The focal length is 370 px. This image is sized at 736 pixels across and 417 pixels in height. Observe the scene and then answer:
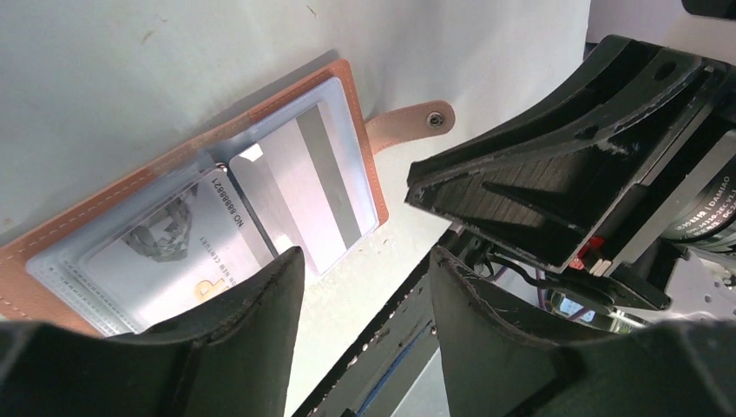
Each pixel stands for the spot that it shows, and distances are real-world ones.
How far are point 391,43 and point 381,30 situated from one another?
10 millimetres

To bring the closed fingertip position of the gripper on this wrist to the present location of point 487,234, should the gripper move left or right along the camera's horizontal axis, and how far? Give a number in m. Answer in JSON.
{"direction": "right", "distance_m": 0.059}

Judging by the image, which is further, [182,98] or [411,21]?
[411,21]

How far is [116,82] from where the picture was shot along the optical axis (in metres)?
0.119

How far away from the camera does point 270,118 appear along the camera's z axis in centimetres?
15.7

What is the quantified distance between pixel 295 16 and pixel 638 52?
0.154 metres

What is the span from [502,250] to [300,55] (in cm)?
29.2

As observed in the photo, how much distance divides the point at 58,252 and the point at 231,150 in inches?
2.55

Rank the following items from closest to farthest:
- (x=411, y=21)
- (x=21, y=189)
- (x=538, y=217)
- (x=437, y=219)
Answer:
(x=21, y=189)
(x=538, y=217)
(x=411, y=21)
(x=437, y=219)

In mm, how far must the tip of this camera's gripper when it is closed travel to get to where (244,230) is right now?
54

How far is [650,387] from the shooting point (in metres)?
0.036

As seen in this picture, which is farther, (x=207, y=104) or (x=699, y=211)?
(x=699, y=211)

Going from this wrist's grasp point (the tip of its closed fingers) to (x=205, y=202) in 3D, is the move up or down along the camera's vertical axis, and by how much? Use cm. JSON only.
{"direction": "up", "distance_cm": 2.0}

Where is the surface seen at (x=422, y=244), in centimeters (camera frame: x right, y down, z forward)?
(4.3, 2.8, 30.7)

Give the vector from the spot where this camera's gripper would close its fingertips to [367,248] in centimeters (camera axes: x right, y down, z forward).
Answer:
(0.0, 0.8, 10.3)

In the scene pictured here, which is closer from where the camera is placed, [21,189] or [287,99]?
[21,189]

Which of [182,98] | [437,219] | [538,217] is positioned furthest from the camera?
[437,219]

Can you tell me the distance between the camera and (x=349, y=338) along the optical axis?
0.271 m

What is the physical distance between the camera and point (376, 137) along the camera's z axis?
21.6 cm

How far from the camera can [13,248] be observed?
112mm

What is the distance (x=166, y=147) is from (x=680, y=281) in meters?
0.369

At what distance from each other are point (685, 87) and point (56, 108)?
0.212 meters

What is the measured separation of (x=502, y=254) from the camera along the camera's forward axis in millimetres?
385

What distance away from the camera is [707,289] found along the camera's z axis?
0.293 metres

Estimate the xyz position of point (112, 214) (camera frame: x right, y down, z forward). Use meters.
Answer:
(-0.086, 0.001, 0.124)

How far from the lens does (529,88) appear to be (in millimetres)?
369

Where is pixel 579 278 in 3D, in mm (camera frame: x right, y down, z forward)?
(181, 59, 320)
